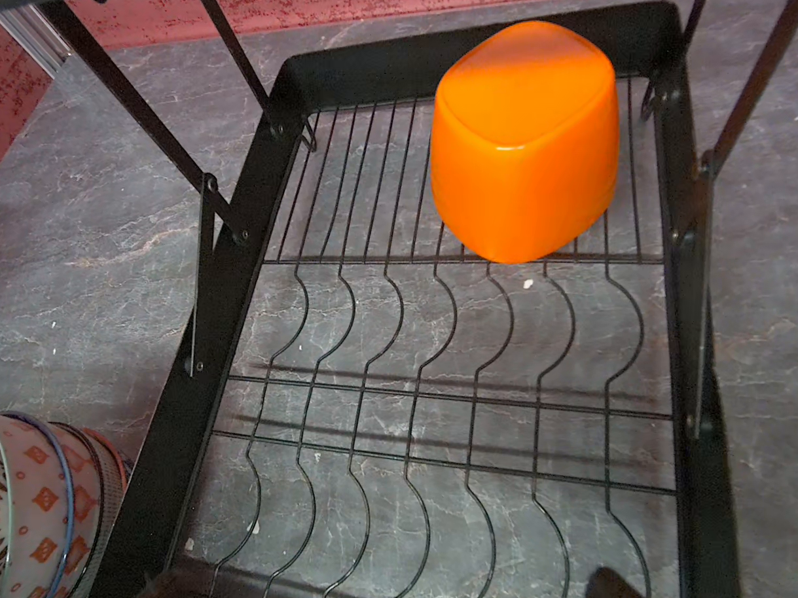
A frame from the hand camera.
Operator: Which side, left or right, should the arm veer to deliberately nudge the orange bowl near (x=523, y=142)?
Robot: right
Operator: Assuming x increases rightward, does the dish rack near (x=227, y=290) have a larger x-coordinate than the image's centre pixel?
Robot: no
